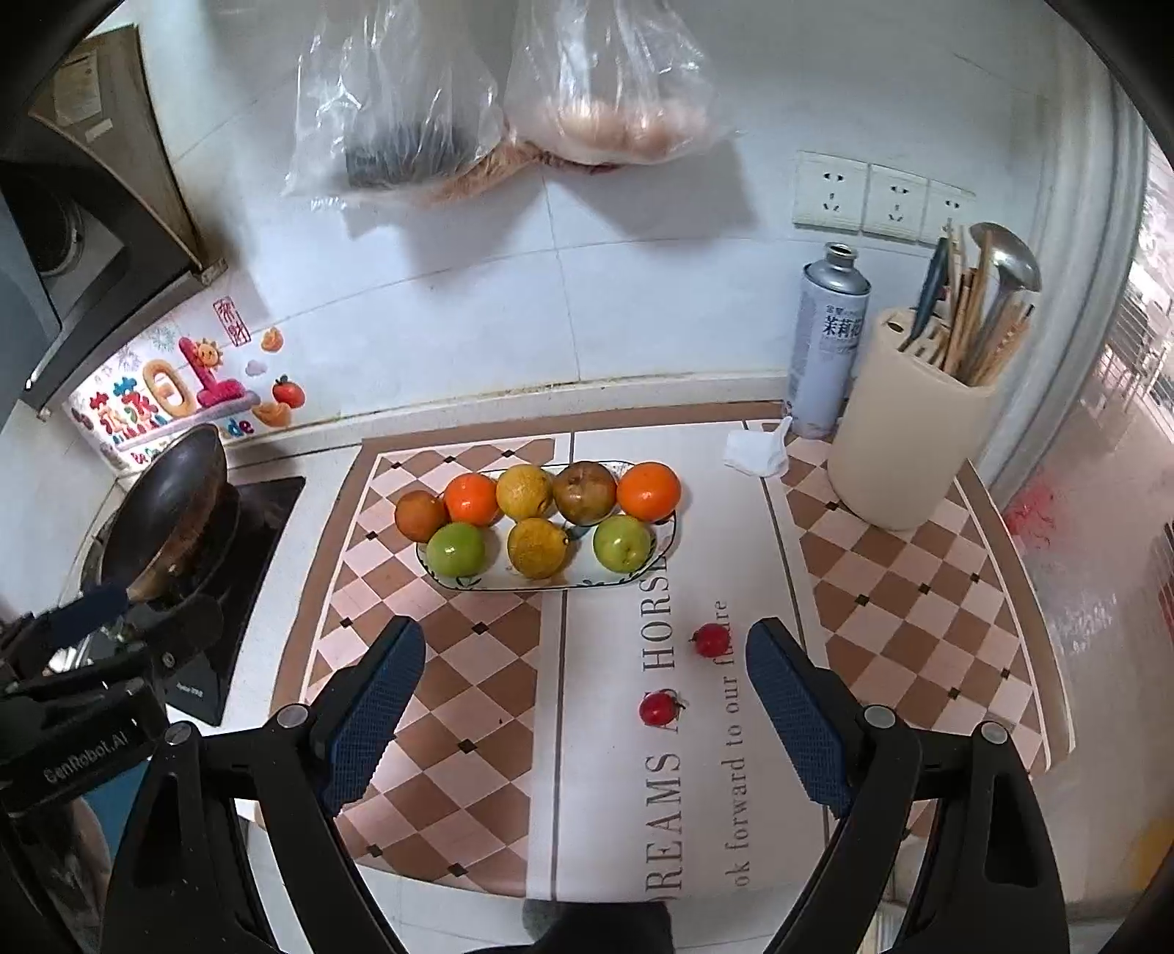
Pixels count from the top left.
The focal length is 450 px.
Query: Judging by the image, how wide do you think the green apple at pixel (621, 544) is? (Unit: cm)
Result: Roughly 5.4 cm.
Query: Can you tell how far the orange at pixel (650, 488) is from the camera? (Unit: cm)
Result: Estimated at 42.8 cm.
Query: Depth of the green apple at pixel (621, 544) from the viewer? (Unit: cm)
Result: Roughly 40.7 cm.
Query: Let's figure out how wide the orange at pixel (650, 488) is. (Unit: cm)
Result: Close to 5.9 cm.
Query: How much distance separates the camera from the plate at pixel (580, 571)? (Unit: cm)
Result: 44.8 cm or so.
